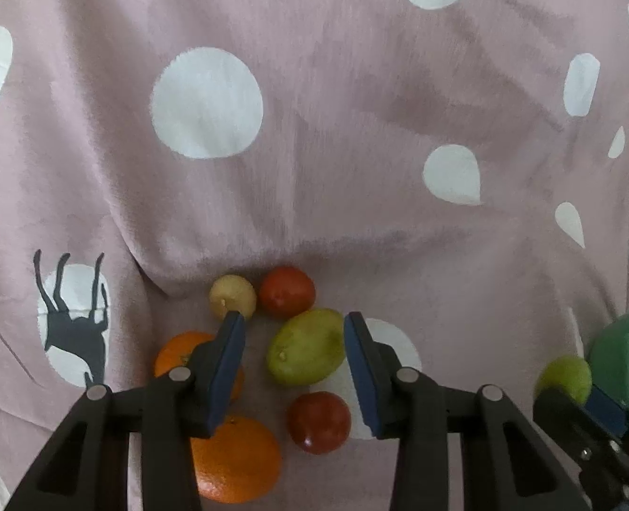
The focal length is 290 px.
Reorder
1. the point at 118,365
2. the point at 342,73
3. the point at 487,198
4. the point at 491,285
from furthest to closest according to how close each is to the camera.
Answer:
the point at 487,198, the point at 491,285, the point at 342,73, the point at 118,365

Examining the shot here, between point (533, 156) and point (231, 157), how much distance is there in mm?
270

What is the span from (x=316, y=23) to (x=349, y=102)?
58 millimetres

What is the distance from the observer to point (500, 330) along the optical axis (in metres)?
0.166

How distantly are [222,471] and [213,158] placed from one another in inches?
5.70

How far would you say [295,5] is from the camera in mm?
116

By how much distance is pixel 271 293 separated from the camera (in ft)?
0.461

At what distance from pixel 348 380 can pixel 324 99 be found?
16.7cm

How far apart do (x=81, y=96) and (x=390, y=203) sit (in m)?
0.182

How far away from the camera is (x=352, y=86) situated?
0.529 ft

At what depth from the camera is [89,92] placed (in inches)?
3.47

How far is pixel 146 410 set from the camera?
5.7 centimetres

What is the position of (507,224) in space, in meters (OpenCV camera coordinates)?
(0.146, -0.022, 0.183)

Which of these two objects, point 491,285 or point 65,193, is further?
point 491,285

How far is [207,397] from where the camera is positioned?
0.070 m

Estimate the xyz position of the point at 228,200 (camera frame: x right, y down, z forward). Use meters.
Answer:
(-0.043, -0.027, 0.137)

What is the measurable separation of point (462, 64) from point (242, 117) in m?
0.148

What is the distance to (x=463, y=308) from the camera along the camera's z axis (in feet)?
0.563

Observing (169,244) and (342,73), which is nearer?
(169,244)

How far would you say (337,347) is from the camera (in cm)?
12.7

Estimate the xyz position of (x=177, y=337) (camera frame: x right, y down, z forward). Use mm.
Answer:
(-61, 37, 117)

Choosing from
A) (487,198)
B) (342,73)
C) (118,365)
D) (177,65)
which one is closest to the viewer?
(118,365)

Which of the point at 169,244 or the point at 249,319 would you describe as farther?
the point at 249,319
